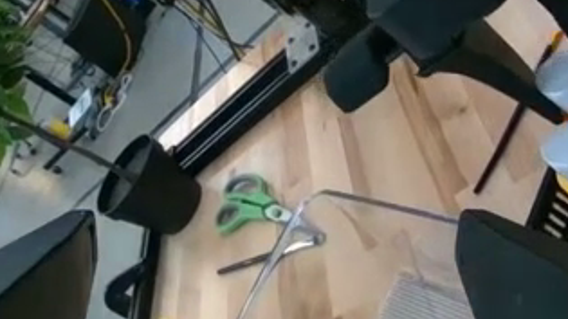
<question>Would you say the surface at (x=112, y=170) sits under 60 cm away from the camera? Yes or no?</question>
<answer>no</answer>
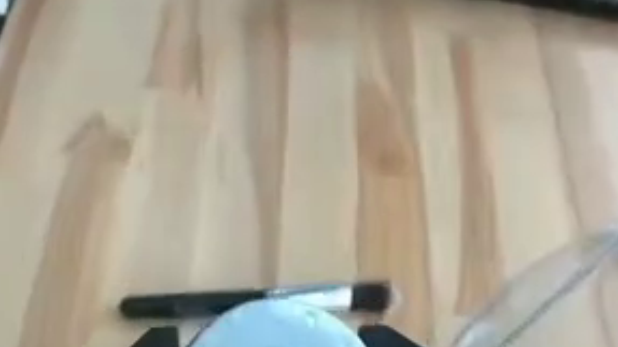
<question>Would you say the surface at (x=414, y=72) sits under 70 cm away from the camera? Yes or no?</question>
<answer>yes</answer>
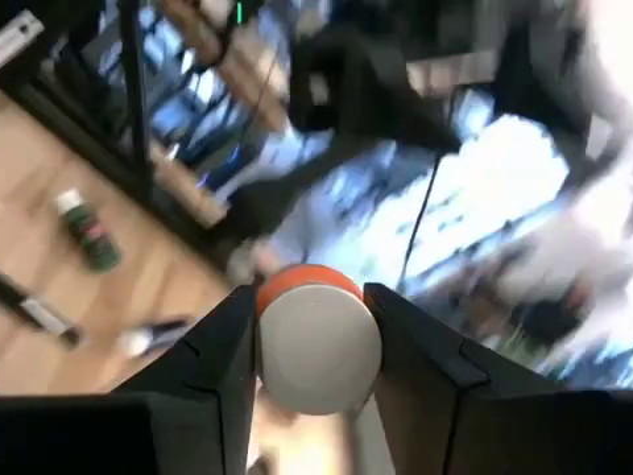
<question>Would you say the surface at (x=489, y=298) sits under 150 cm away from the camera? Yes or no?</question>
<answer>no</answer>
